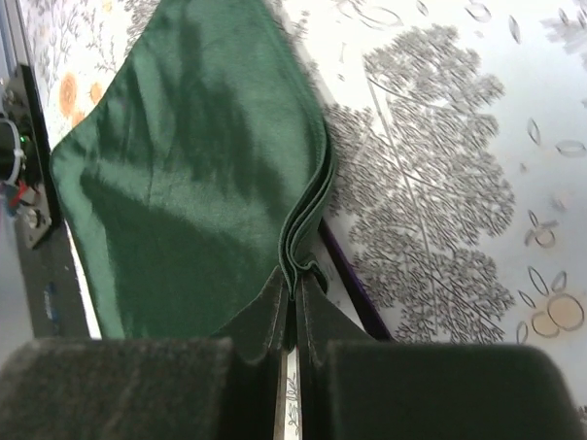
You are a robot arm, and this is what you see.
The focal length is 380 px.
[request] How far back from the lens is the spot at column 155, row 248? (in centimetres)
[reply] 25.5 centimetres
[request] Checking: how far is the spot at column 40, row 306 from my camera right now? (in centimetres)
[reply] 39.0 centimetres
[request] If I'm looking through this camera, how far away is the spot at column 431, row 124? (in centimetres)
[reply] 14.8 centimetres
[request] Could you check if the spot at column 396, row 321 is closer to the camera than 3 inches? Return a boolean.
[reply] false
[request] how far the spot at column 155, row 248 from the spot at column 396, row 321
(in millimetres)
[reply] 168 millimetres
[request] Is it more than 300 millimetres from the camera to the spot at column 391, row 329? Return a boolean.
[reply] false
